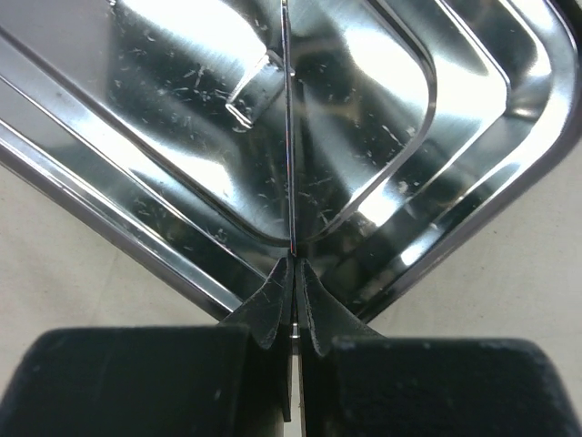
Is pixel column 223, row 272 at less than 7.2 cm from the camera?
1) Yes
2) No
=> 2
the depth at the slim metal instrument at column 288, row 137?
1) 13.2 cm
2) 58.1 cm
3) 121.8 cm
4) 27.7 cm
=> 1
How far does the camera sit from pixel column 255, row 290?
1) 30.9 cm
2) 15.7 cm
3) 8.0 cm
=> 2
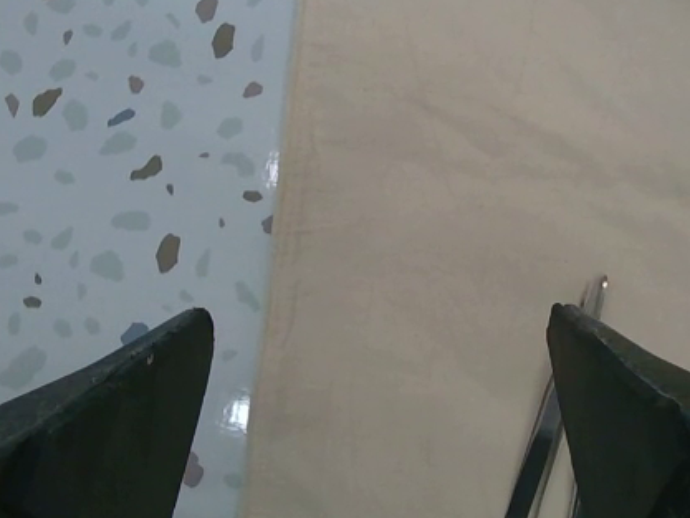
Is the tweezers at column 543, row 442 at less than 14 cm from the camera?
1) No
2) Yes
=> 1
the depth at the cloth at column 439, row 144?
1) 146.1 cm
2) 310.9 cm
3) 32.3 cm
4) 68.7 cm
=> 3
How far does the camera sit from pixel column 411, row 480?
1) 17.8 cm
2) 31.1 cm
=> 2
